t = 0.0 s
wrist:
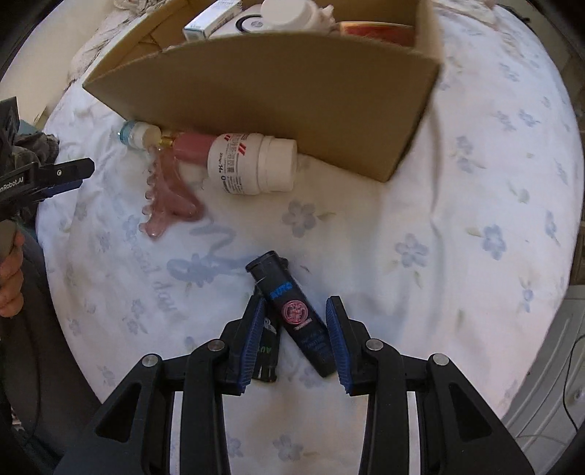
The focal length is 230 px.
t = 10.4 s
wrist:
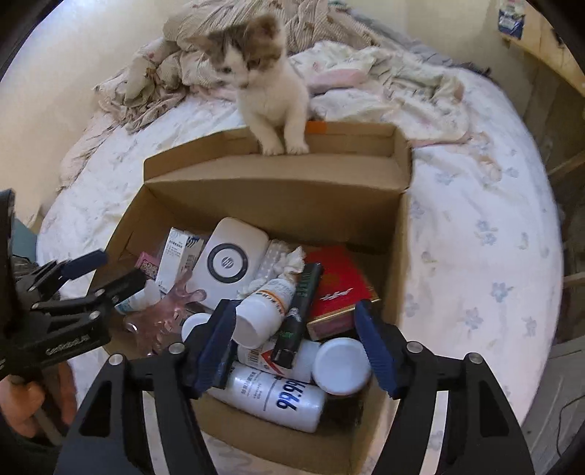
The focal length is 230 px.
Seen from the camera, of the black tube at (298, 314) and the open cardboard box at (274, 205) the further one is the open cardboard box.
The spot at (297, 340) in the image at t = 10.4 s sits 5 inches from the camera.
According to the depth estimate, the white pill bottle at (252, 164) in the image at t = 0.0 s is 4 inches from the camera.
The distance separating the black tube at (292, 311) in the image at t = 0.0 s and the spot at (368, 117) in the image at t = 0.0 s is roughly 4 inches.
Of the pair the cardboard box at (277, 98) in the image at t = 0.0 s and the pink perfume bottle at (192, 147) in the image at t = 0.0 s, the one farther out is the pink perfume bottle.
